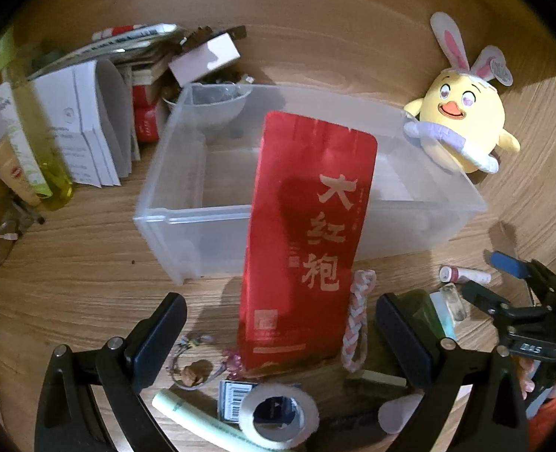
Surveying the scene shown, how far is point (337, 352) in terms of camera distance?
4.34 inches

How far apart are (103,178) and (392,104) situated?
444 millimetres

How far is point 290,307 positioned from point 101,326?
137 millimetres

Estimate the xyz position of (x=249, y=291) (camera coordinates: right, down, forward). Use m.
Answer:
(-0.012, 0.028, 0.095)

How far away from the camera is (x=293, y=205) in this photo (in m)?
0.094

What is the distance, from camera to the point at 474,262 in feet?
0.642

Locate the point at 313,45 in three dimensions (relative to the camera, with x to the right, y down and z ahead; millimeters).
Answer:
(48, -252, 243)

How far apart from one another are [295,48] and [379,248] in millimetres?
280

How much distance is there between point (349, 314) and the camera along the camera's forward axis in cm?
11.5

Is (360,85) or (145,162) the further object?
(360,85)

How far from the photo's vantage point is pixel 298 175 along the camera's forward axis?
0.300 feet

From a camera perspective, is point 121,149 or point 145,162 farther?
point 145,162

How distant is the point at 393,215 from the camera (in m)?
0.120

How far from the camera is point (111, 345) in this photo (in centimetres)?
5.9

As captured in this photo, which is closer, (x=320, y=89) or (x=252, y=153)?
(x=252, y=153)

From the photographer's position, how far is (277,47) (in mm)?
241

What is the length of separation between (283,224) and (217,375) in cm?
10.2

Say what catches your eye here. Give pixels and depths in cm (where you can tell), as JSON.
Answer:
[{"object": "tape roll", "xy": [278, 414], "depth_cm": 9.8}, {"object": "clear plastic bin", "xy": [192, 220]}, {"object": "bottle", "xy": [39, 138]}, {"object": "tall red tea pouch", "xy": [304, 243], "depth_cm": 10.0}]
